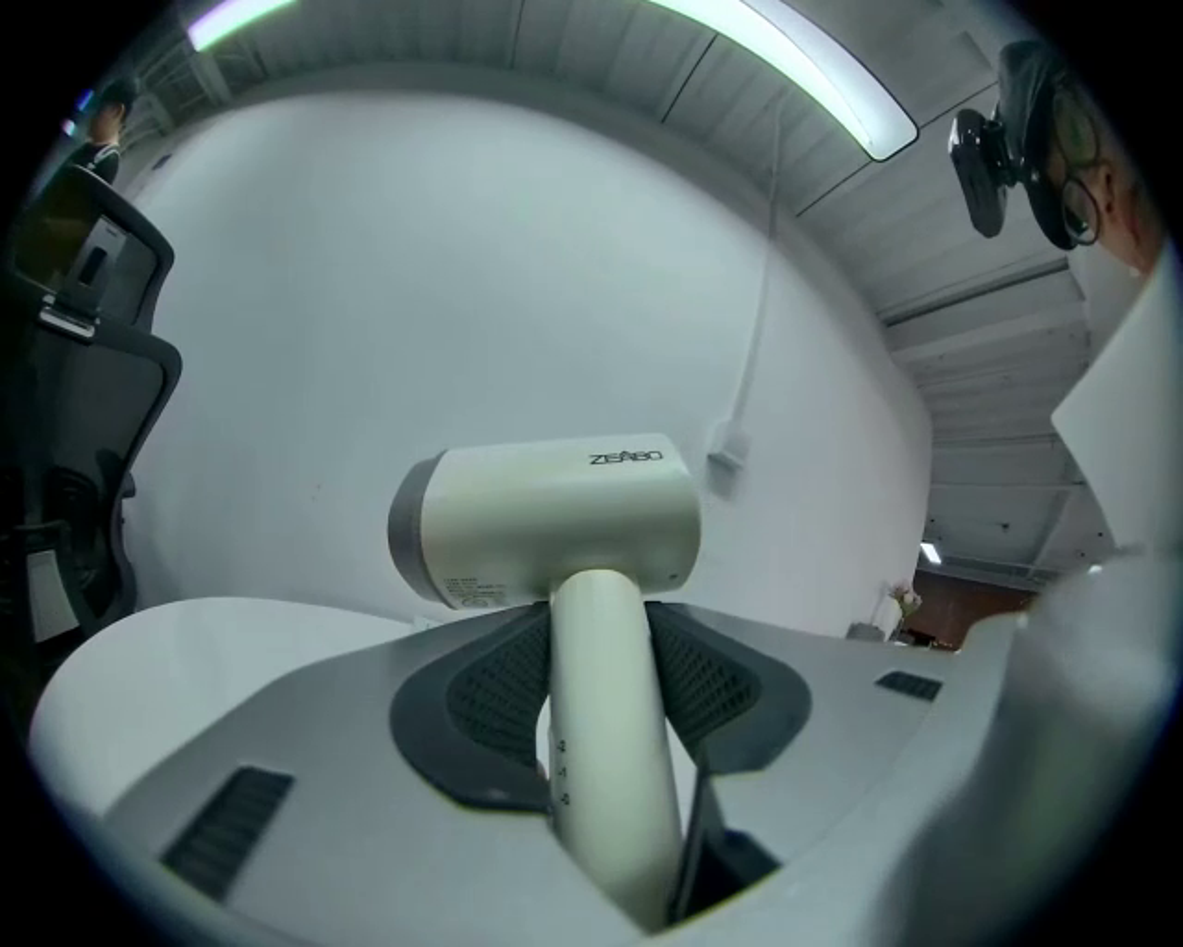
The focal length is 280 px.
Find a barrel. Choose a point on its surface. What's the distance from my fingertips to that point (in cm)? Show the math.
Where the fingertips would meet: at (612, 598), depth ≈ 11.0 cm
Barrel: at (555, 522), depth ≈ 9.1 cm
Forward = object depth − fingertip depth = 9.1 − 11.0 = -1.9 cm
Right of the fingertips ≈ -2.1 cm
Down from the fingertips ≈ -3.6 cm
Total distance = √(forward² + right² + down²) = √((-1.9)² + (-2.1)² + (-3.6)²) = 4.6 cm
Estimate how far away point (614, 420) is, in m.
0.550
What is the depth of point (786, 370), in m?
0.710
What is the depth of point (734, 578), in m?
0.634
